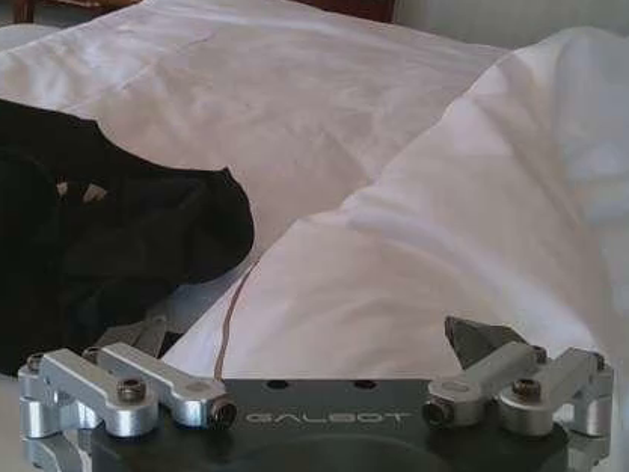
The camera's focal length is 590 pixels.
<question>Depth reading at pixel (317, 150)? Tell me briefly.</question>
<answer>Roughly 79.0 centimetres.</answer>
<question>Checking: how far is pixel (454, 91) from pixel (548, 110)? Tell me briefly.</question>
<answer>Roughly 61.3 centimetres.</answer>
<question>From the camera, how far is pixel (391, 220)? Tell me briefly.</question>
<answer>It's about 35.9 centimetres away.</answer>
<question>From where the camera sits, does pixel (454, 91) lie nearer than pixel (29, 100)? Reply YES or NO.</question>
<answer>NO</answer>
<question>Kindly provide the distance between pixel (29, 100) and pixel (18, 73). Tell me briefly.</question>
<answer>Best guess: 13.3 centimetres.</answer>
